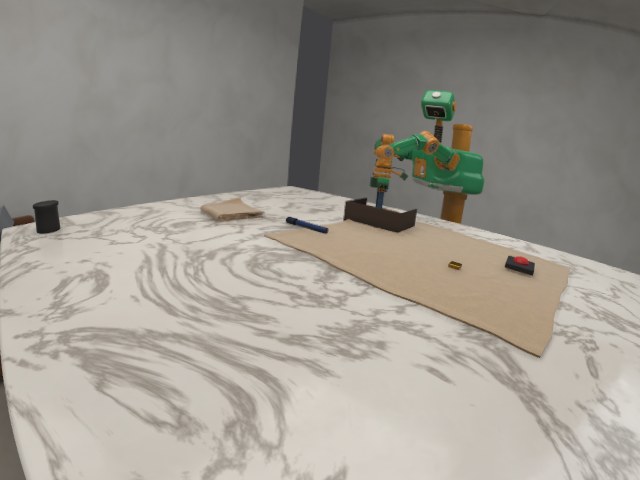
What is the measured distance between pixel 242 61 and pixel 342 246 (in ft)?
8.35

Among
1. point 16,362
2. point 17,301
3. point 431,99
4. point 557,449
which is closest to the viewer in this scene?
point 557,449

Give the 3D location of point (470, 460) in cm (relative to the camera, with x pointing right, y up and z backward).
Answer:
(14.9, -21.8, -24.8)

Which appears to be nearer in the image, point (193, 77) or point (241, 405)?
point (241, 405)

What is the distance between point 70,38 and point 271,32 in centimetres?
192.0

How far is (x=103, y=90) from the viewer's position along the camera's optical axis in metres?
1.77

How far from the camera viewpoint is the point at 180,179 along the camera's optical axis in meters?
2.51

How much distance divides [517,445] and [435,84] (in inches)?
141.58

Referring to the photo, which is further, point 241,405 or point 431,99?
point 431,99

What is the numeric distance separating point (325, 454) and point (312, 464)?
1.8 centimetres

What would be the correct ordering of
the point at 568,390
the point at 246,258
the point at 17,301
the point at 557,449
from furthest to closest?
1. the point at 246,258
2. the point at 17,301
3. the point at 568,390
4. the point at 557,449

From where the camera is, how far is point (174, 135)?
2.35 m

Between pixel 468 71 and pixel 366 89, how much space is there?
49.65 inches

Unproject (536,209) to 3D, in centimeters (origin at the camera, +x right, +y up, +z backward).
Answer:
(214.8, 30.3, -274.4)

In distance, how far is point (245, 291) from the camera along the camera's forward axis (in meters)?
0.57

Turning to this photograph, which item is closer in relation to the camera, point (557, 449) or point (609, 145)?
point (557, 449)

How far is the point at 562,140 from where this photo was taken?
2.44 metres

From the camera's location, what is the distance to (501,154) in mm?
2865

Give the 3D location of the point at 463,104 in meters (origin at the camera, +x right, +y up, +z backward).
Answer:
(1.500, 1.417, -2.991)

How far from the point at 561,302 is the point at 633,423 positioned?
400 mm

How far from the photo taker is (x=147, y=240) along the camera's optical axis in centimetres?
77.0

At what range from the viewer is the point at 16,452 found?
62.5 centimetres

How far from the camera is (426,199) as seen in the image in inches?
136.95
